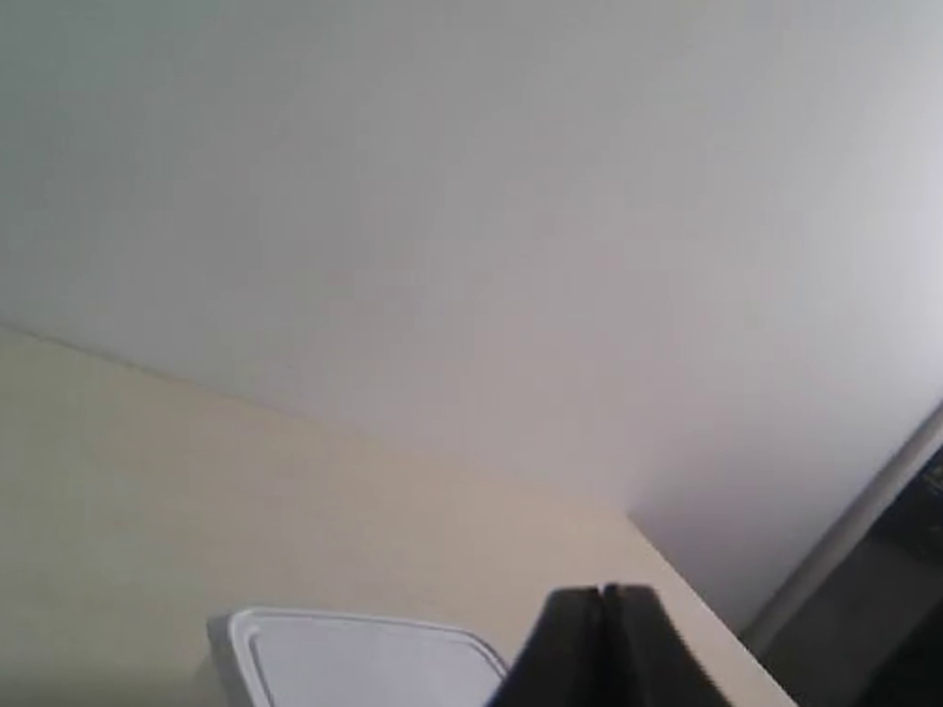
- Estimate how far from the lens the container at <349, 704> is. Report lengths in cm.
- about 40.4 centimeters
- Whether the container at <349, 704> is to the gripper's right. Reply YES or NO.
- NO
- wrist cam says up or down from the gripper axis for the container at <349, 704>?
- down
